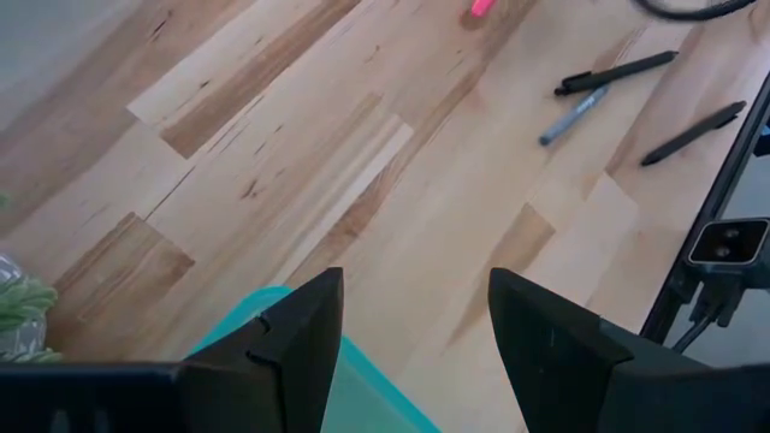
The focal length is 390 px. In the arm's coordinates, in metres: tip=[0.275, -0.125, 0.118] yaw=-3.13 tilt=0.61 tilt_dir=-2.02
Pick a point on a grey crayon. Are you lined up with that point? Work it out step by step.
Grey crayon: pixel (568, 120)
Spot straight below the gripper: (338, 291)
Gap right in the picture ≈ 0.175 m
Gap up in the picture ≈ 0.131 m
Picture right, in the arm's axes = (cos(yaw), sin(yaw)) = (cos(-3.13), sin(-3.13)) = (-1.000, -0.012)
Picture up, in the arm's axes = (-sin(yaw), cos(yaw)) = (0.012, -1.000)
Move = gap right * picture right + gap up * picture up = 0.175 * (-1.000, -0.012) + 0.131 * (0.012, -1.000) = (-0.173, -0.133) m
Target = tip + move = (0.275, -0.125) + (-0.173, -0.133) = (0.102, -0.258) m
Length of the move = sqrt((-0.173)^2 + (-0.133)^2) = 0.218 m
Lined up (within 0.02 m)? 0.218 >= 0.02, so no
